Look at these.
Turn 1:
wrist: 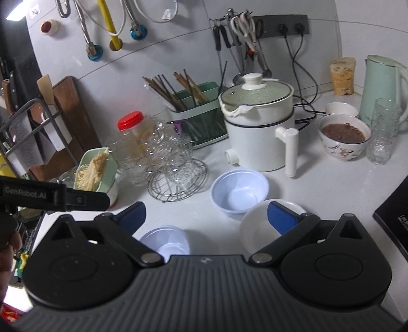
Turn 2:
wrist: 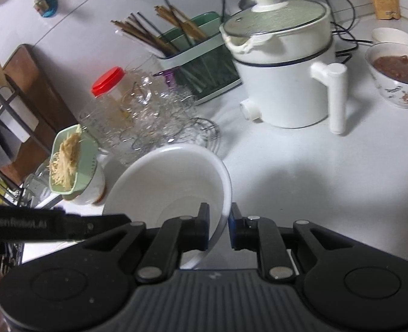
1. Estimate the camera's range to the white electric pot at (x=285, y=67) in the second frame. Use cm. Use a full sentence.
Along the camera's viewing axis, the white electric pot at (x=285, y=67) in the second frame is 26.1 cm out.
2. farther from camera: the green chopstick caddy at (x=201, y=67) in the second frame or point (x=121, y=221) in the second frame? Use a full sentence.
Between the green chopstick caddy at (x=201, y=67) in the second frame and point (x=121, y=221) in the second frame, the one lying at greater depth is the green chopstick caddy at (x=201, y=67) in the second frame.
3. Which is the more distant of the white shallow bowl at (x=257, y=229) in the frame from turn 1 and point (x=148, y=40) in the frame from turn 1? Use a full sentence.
Checking the white shallow bowl at (x=257, y=229) in the frame from turn 1 against point (x=148, y=40) in the frame from turn 1, the farther from the camera turns out to be point (x=148, y=40) in the frame from turn 1.
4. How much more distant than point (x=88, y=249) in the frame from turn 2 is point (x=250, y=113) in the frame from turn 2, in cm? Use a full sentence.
Relative to the camera, point (x=250, y=113) in the frame from turn 2 is deeper than point (x=88, y=249) in the frame from turn 2 by 30.0 cm.
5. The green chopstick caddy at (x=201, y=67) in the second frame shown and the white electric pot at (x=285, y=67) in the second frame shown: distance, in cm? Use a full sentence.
The Euclidean distance from the green chopstick caddy at (x=201, y=67) in the second frame shown to the white electric pot at (x=285, y=67) in the second frame shown measures 23.8 cm.
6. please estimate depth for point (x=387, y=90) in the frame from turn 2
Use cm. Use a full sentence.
Seen from the camera, point (x=387, y=90) in the frame from turn 2 lies at a depth of 26.1 cm.
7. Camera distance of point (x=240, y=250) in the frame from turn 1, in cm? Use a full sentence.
The camera sees point (x=240, y=250) in the frame from turn 1 at a depth of 30.6 cm.
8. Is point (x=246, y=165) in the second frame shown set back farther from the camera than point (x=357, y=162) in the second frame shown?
yes
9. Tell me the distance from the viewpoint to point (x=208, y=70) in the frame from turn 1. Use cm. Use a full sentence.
Looking through the camera, point (x=208, y=70) in the frame from turn 1 is about 58.9 cm away.
